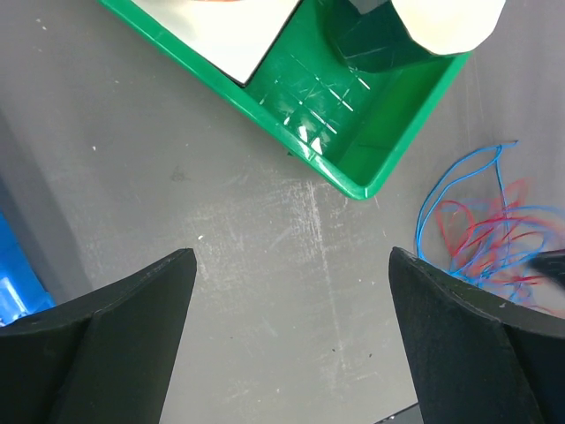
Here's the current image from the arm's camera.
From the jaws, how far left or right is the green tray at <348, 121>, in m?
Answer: right by 0.053m
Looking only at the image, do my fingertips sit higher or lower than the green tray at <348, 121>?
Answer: lower
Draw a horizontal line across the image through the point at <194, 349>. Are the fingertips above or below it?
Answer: above
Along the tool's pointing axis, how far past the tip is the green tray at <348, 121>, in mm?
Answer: 185mm
